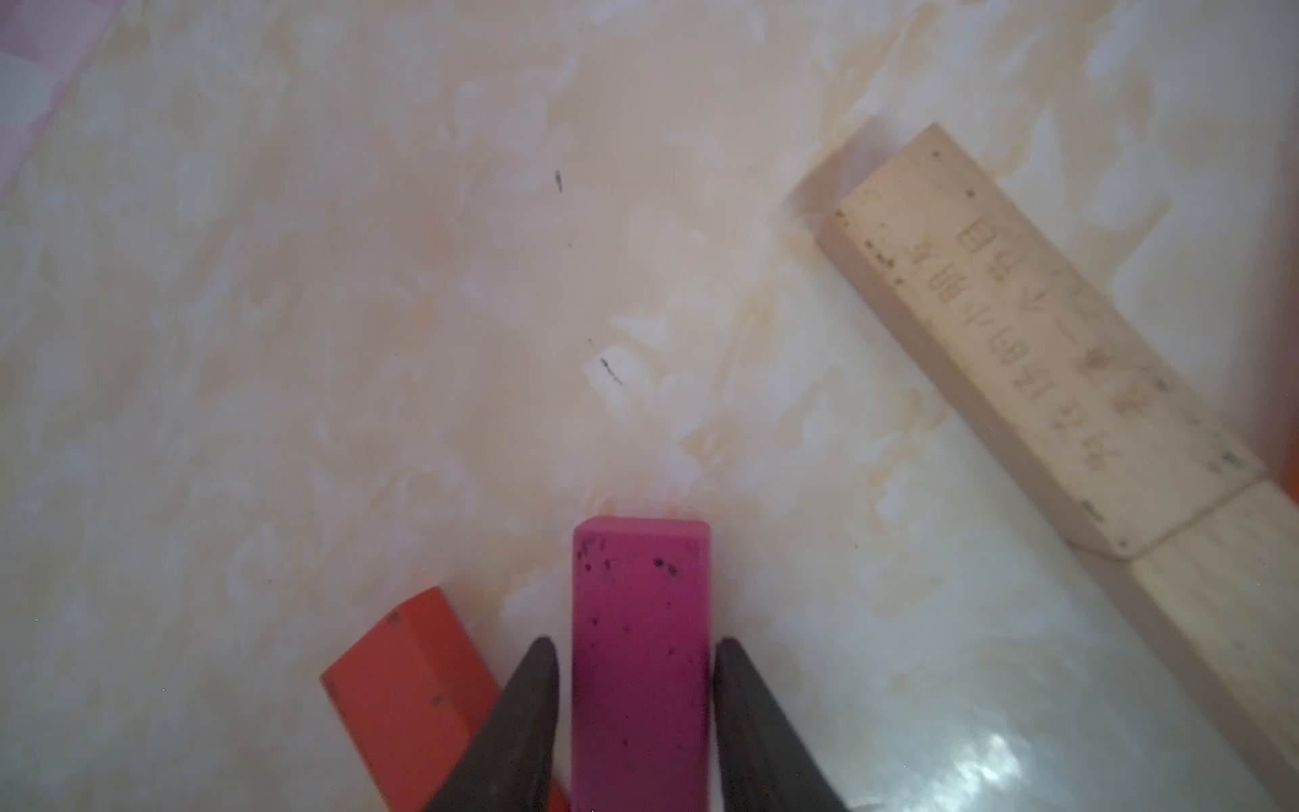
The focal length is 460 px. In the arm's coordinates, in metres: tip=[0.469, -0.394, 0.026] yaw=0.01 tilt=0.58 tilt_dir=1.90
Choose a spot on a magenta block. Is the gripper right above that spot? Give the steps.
Magenta block: pixel (640, 668)
Where the gripper would land: (635, 660)
Gap right in the image ≈ 0.002 m
Gap up in the image ≈ 0.002 m
Image right, in the arm's axes = (cos(yaw), sin(yaw)) = (cos(0.01), sin(0.01)) = (1.000, 0.010)
Image up, in the arm's axes = (-sin(yaw), cos(yaw)) = (-0.010, 1.000)
Move = gap right * image right + gap up * image up = 0.002 * (1.000, 0.010) + 0.002 * (-0.010, 1.000) = (0.002, 0.002) m
New position = tip + move = (0.469, -0.394) + (0.002, 0.002) = (0.471, -0.392) m
Length of the move = sqrt(0.002^2 + 0.002^2) = 0.003 m
Lined up (within 0.02 m)? 0.003 < 0.02, so yes
